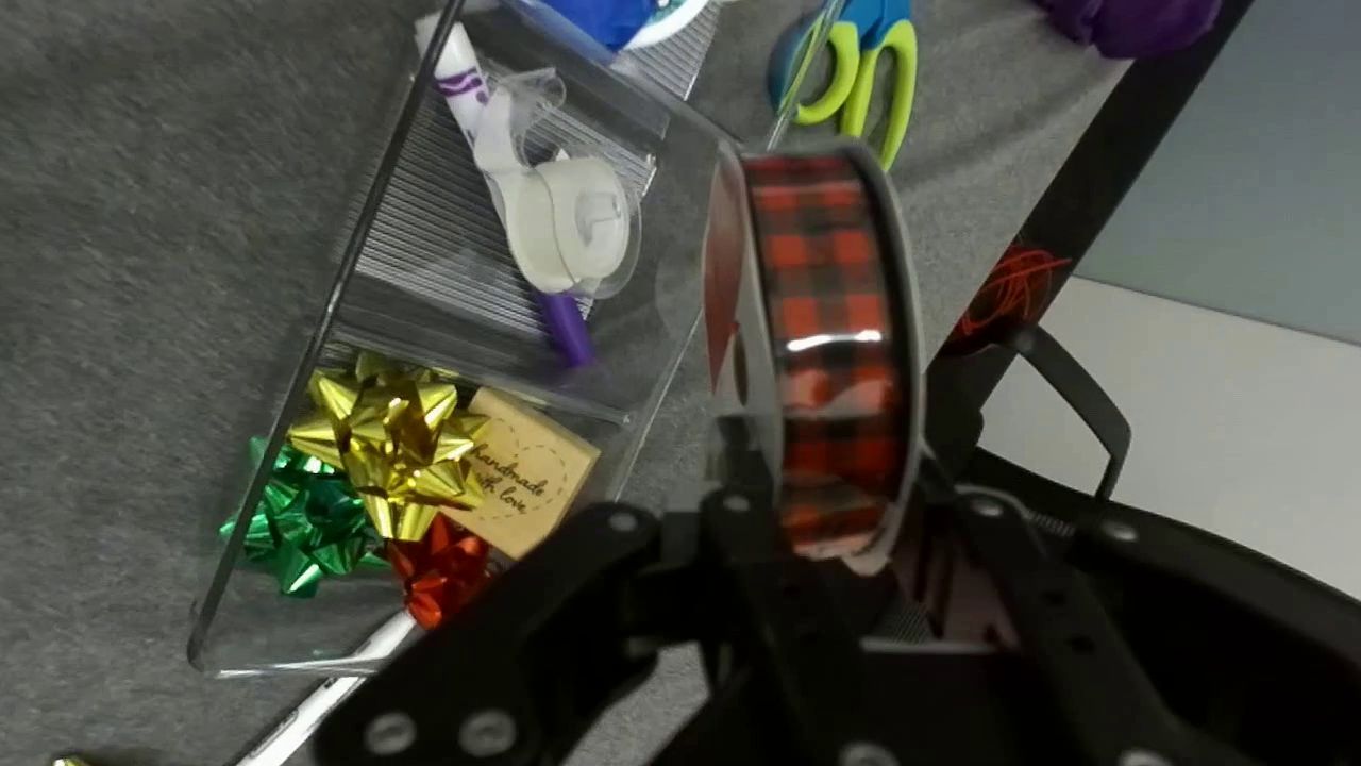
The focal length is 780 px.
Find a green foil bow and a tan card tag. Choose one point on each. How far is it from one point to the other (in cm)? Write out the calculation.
Green foil bow: at (303, 521), depth ≈ 26.0 cm
Tan card tag: at (532, 469), depth ≈ 29.0 cm
Offset in the image plane ≈ 7.2 cm
Depth offset = 29.0 − 26.0 = 3.0 cm
Distance = √(offset in the image plane² + depth offset²) = √(7.2² + 3.0²) = 7.8 cm
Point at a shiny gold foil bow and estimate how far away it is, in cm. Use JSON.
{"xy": [393, 447], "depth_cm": 25.5}
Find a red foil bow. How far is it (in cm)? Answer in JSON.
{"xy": [447, 579], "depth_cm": 27.6}
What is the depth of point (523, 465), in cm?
29.1
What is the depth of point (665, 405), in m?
0.37
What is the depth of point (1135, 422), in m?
1.38
